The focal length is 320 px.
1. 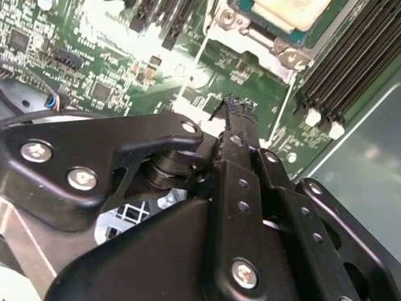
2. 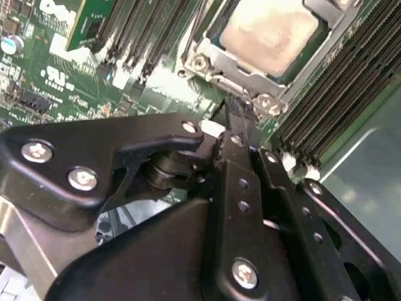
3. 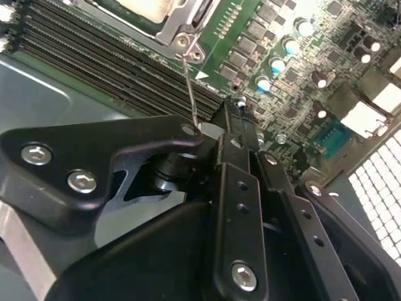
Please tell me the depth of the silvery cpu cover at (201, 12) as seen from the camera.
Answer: Along the camera's viewing axis, the silvery cpu cover at (201, 12) is 17.7 cm out.
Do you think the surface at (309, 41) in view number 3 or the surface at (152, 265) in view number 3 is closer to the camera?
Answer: Comparing the surface at (309, 41) in view number 3 with the surface at (152, 265) in view number 3, the nearer to the camera is the surface at (152, 265) in view number 3.
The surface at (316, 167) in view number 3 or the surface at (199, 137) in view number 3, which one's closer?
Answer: Between the surface at (199, 137) in view number 3 and the surface at (316, 167) in view number 3, the one that comes first in depth is the surface at (199, 137) in view number 3.
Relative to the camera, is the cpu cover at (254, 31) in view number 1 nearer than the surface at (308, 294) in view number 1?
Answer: no
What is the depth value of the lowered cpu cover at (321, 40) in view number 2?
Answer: As far as I can tell, the lowered cpu cover at (321, 40) in view number 2 is 17.2 cm from the camera.
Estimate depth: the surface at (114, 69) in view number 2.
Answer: Relative to the camera, the surface at (114, 69) in view number 2 sits at a depth of 17.3 cm.
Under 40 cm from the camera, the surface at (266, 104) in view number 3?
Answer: yes
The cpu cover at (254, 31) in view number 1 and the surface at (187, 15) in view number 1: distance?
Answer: From the cpu cover at (254, 31) in view number 1 to the surface at (187, 15) in view number 1 it is 4.1 cm.
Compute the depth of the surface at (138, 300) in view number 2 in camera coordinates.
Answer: Measured from the camera, the surface at (138, 300) in view number 2 is 5.6 cm away.
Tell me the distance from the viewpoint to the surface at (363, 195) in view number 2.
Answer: The surface at (363, 195) in view number 2 has a depth from the camera of 18.3 cm.
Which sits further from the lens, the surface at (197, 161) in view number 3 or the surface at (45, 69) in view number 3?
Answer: Of the surface at (45, 69) in view number 3 and the surface at (197, 161) in view number 3, the camera is farther from the surface at (45, 69) in view number 3.
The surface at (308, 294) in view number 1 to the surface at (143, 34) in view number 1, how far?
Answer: Straight-line distance, the surface at (308, 294) in view number 1 to the surface at (143, 34) in view number 1: 17.3 cm.
